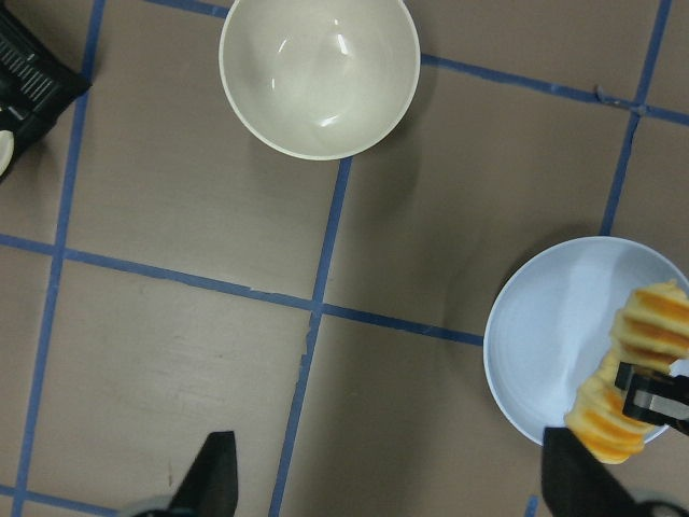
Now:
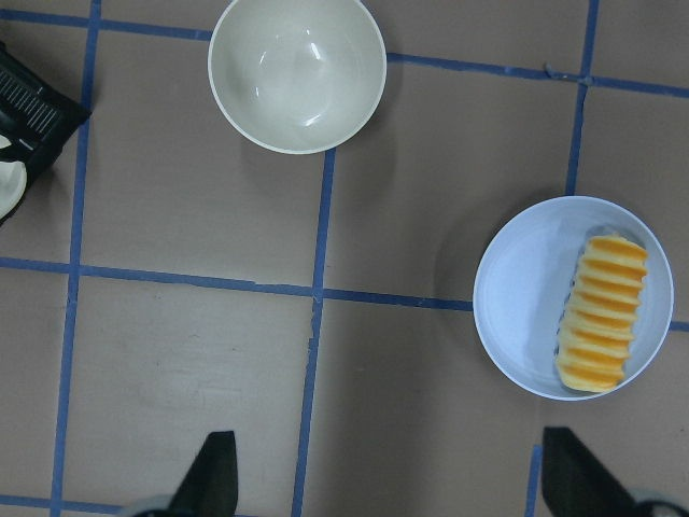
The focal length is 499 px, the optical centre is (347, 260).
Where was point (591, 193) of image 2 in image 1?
[629, 235]
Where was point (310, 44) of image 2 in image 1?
[337, 36]
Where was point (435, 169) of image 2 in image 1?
[460, 188]
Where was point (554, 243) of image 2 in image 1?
[580, 284]
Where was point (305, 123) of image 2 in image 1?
[322, 122]
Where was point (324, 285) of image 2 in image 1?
[324, 300]
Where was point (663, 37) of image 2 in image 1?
out of view
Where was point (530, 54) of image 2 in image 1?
[582, 72]
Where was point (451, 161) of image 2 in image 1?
[479, 181]
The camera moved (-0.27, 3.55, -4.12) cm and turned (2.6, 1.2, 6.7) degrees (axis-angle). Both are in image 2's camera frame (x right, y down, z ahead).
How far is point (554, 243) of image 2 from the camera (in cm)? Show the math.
In image 1: (580, 284)
Lens distortion: small
Without the rotation = (580, 284) rotated by (-2.6, -1.2, -6.7) degrees = (570, 280)
Shift in y = 280 − 243 = 37 px
Pixels from centre = 280 − 260 = 20 px
Depth = (focal length × move down − pixels from centre × move ahead) / shift = (499 × 3.55 − 20 × (-4.12)) / 37 = (1771.45 − (-82.4)) / 37 = 1853.85 / 37 = 50.1 cm
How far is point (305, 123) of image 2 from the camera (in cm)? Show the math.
In image 1: (322, 122)
Lens distortion: small
Without the rotation = (322, 122) rotated by (-2.6, -1.2, -6.7) degrees = (297, 150)
Shift in y = 150 − 123 = 27 px
Pixels from centre = 150 − 260 = -110 px
Depth = (focal length × move down − pixels from centre × move ahead) / shift = (499 × 3.55 − (-110) × (-4.12)) / 27 = (1771.45 − 453.2) / 27 = 1318.25 / 27 = 48.8 cm
